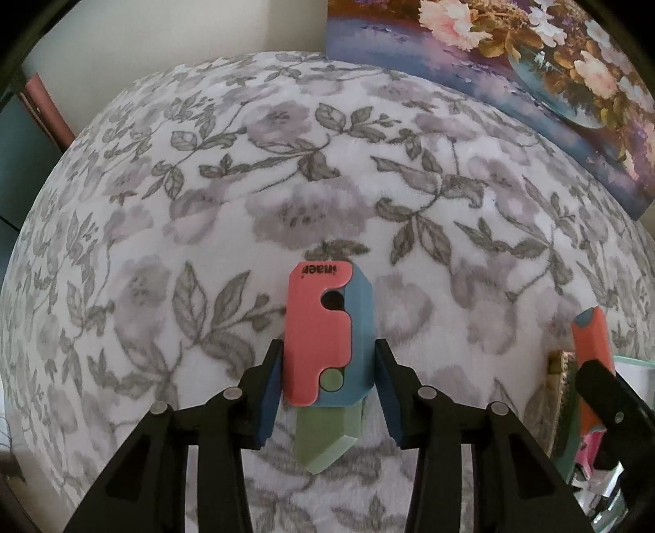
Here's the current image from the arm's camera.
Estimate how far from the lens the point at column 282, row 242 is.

around 0.152 m

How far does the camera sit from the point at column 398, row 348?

around 0.131 m

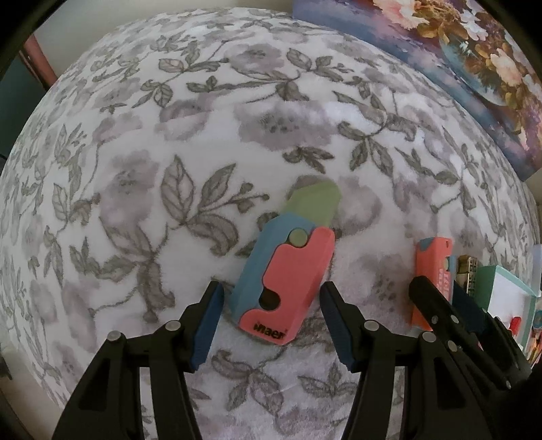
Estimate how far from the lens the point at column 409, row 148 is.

around 0.152 m

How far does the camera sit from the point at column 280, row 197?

around 0.136 m

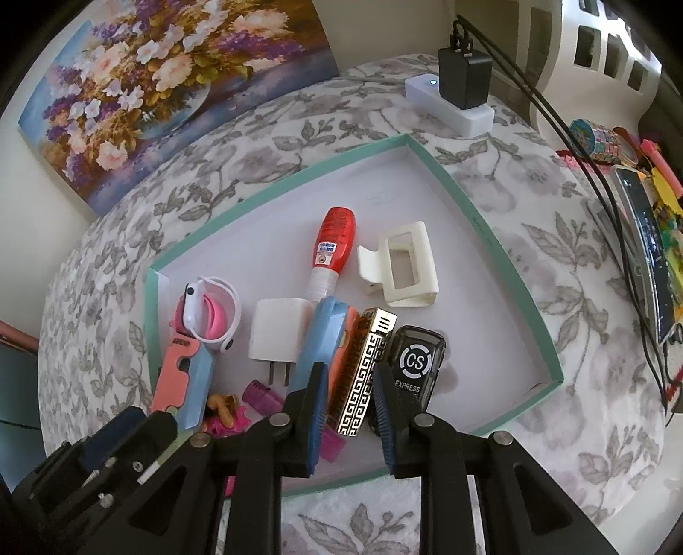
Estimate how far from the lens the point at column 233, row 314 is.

around 0.208 m

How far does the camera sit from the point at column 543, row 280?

around 0.162 m

